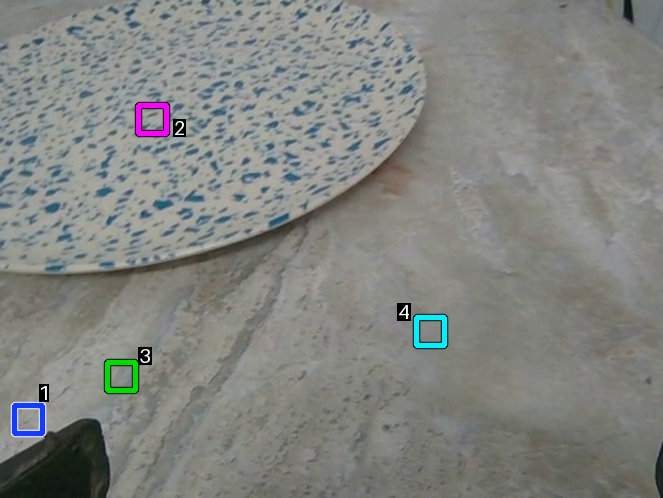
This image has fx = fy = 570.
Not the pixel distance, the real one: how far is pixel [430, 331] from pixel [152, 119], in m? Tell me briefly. Straight line: 0.174 m.
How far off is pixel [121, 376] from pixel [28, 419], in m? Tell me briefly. approx 0.027 m
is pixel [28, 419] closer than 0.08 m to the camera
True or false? false
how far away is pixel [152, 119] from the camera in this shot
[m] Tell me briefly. Looks like 0.272 m.
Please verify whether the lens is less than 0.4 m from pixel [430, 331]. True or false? true
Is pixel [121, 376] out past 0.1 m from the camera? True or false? true
